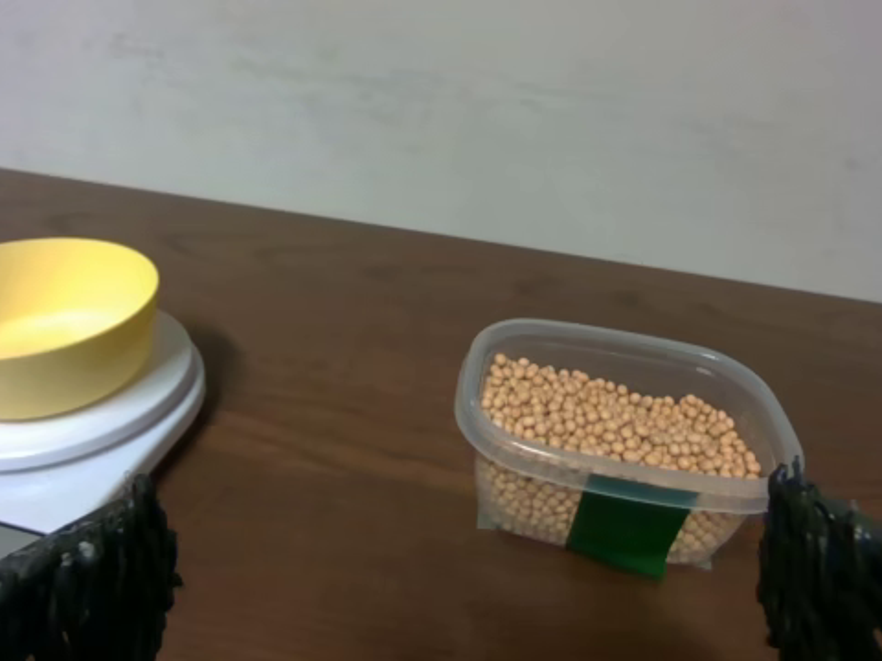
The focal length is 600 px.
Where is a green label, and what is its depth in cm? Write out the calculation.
Pixel: (627, 529)
Edge pixels: (578, 504), (674, 536)
Size in pixels = sqrt((674 - 578)^2 + (536 - 504)^2) = 101 px
Actual size ≈ 4.6 cm
Depth = focal length * actual size / size in pixels = 600 * 4.6 / 101 = 27.3 cm
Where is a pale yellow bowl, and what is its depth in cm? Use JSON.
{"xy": [13, 322], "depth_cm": 31.5}
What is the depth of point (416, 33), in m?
0.519
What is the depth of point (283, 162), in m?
0.594
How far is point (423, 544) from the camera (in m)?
0.288
